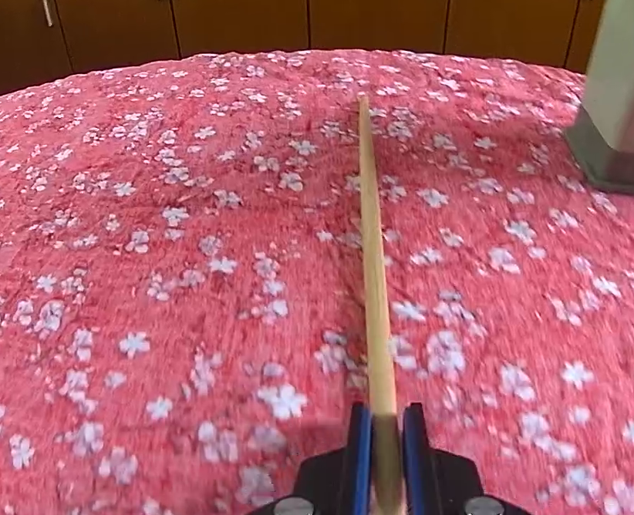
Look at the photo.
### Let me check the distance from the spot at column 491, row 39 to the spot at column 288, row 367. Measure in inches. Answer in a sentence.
The distance separating the spot at column 491, row 39 and the spot at column 288, row 367 is roughly 54.4 in.

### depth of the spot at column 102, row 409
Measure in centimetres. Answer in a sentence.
The spot at column 102, row 409 is at a depth of 13.9 cm.

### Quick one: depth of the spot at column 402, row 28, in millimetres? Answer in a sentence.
Looking through the camera, the spot at column 402, row 28 is about 1239 mm away.

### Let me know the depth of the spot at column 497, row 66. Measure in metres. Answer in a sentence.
The z-distance from the camera to the spot at column 497, row 66 is 0.304 m.

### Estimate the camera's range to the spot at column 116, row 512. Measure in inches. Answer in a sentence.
The estimated depth of the spot at column 116, row 512 from the camera is 4.5 in.

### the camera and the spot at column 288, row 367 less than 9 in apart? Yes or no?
Yes

